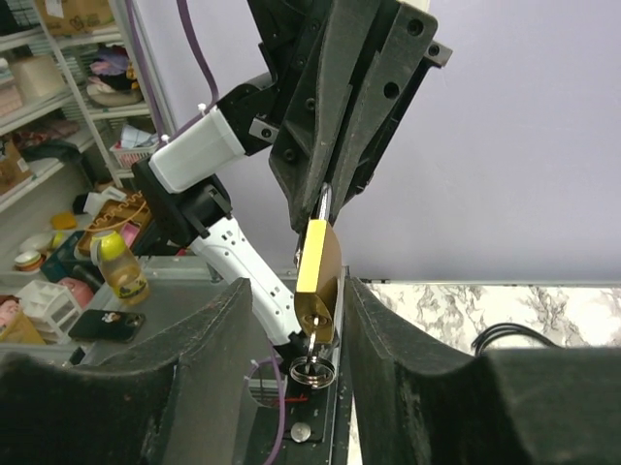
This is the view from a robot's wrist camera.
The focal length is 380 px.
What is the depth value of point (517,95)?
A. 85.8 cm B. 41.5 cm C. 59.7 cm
C
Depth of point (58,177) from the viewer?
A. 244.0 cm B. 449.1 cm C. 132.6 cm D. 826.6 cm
A
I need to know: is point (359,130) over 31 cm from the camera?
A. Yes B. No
B
